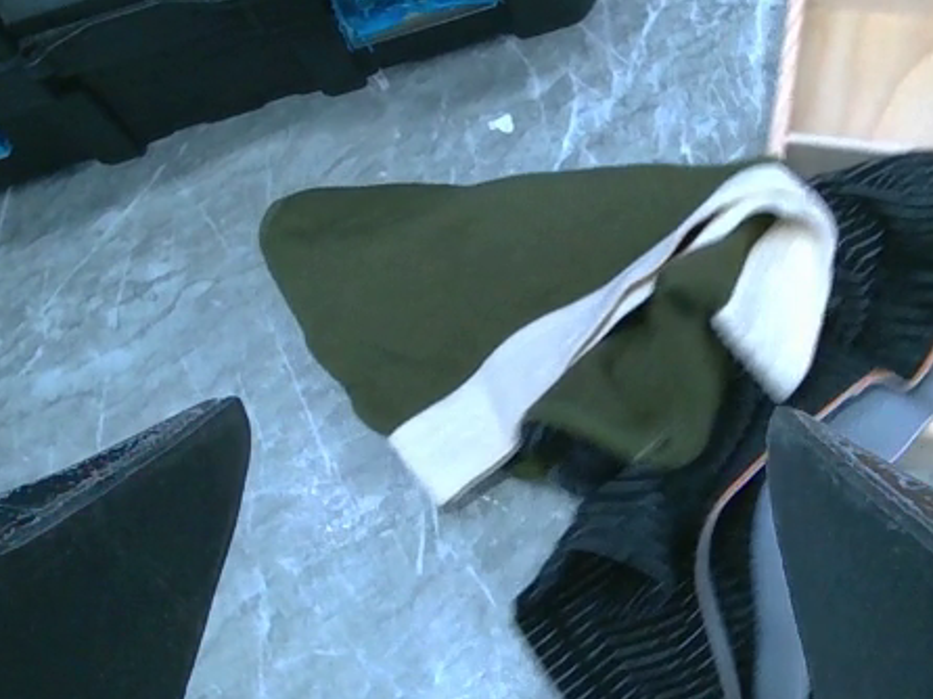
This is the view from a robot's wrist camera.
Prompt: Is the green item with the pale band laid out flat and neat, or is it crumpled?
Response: It is crumpled, with its pale band bent over at one end.

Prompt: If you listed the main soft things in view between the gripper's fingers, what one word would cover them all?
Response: Fabric

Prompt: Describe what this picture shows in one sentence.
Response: An olive green cloth item with a whitish band lies beside black striped fabric on a grey marbled surface, with a black case at the top left, a pale wooden object at the top right and two dark gripper fingers at the lower edges.

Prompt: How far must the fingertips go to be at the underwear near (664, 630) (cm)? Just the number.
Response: 16

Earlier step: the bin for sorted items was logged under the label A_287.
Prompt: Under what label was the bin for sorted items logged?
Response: The bin for sorted items was logged under the label A_287.

